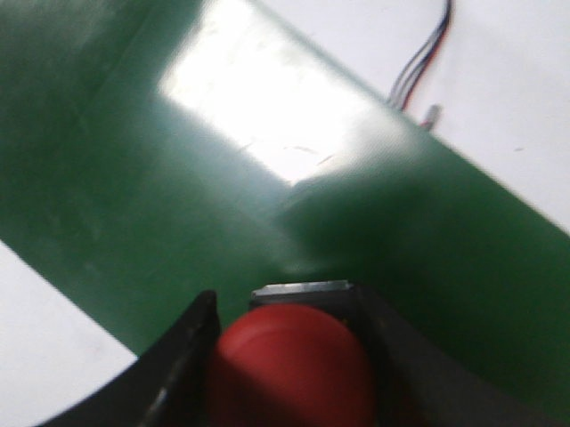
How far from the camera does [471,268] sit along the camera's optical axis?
0.563 ft

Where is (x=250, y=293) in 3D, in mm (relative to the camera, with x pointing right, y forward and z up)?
(-16, 184, -37)

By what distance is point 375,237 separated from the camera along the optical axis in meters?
0.176

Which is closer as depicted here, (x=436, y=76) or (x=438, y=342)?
(x=438, y=342)

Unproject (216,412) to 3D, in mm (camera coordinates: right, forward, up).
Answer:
(-14, 89, -42)

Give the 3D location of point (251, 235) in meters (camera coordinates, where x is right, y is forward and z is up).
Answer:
(-0.015, 0.183, -0.013)

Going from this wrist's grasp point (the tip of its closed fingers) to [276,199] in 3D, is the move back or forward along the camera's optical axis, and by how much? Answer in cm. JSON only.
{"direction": "forward", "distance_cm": 6.4}

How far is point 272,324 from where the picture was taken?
0.301 ft

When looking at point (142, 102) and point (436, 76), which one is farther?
point (436, 76)

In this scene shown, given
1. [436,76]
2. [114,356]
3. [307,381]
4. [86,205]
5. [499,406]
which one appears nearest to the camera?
[499,406]

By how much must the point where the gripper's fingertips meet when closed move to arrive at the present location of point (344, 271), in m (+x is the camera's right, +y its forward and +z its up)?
(0.022, 0.061, 0.004)

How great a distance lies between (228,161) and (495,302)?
0.394 feet

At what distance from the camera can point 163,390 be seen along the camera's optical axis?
0.071 meters

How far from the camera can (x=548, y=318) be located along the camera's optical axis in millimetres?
169

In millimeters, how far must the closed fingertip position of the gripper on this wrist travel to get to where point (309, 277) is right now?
64

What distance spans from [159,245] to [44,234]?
5.2 cm

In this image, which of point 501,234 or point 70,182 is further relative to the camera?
point 70,182

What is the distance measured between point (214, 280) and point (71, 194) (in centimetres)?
7.3

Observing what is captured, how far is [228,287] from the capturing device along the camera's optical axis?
7.28 inches

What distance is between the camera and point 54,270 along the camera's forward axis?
19.2 cm

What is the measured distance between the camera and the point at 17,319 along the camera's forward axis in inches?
10.53

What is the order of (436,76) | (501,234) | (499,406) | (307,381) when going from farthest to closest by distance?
(436,76)
(501,234)
(307,381)
(499,406)

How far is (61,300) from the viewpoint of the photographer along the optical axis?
264 millimetres

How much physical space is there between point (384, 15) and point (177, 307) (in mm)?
181

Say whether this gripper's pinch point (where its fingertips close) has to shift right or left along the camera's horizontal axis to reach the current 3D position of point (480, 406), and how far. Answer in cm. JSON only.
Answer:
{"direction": "right", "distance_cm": 2.7}

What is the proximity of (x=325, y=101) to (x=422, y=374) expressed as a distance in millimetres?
124
